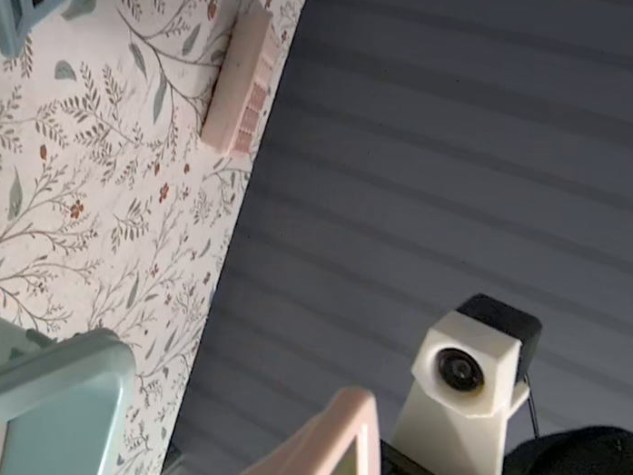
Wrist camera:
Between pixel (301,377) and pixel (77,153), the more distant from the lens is pixel (301,377).
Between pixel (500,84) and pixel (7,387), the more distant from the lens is pixel (500,84).
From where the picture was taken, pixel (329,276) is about 80 centimeters away.
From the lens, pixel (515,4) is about 73 centimeters away.
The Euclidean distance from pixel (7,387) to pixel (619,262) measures 68 centimeters.
